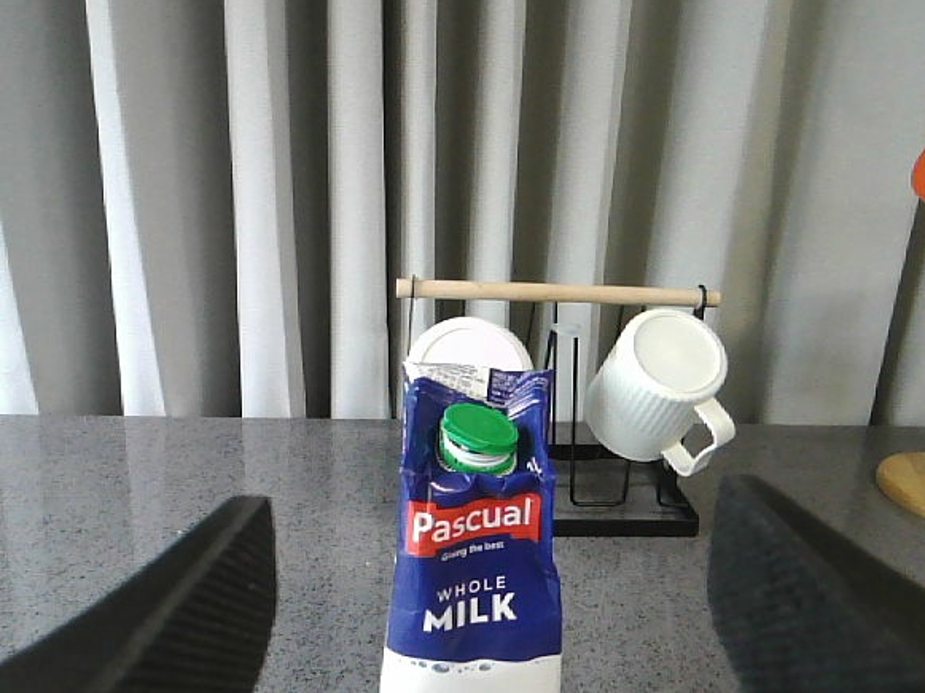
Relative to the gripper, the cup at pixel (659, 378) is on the right.
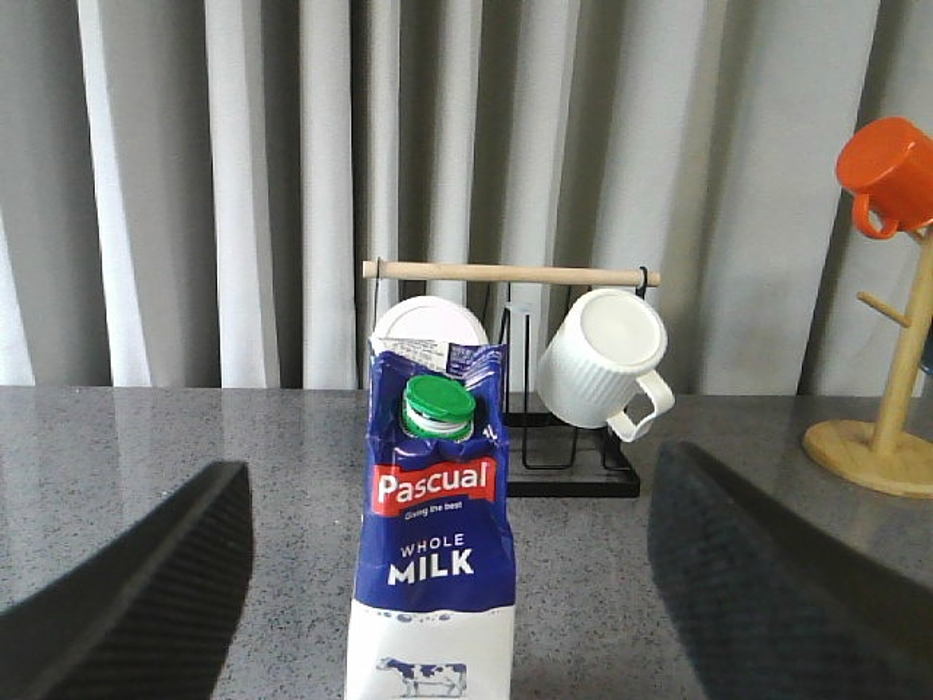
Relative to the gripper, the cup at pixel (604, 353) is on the right.
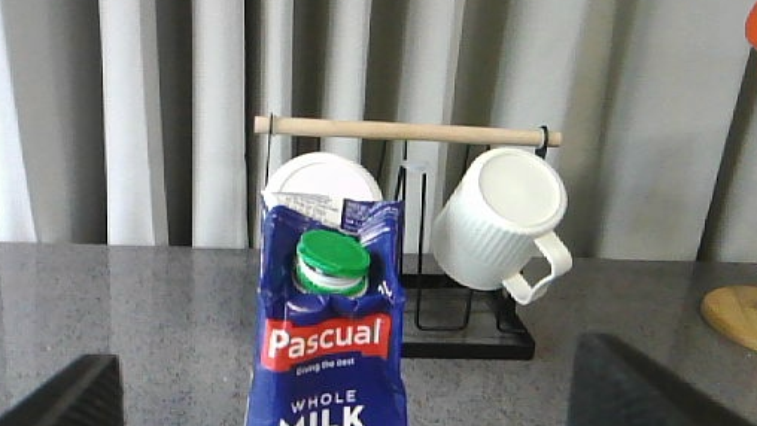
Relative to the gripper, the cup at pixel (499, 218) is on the right.
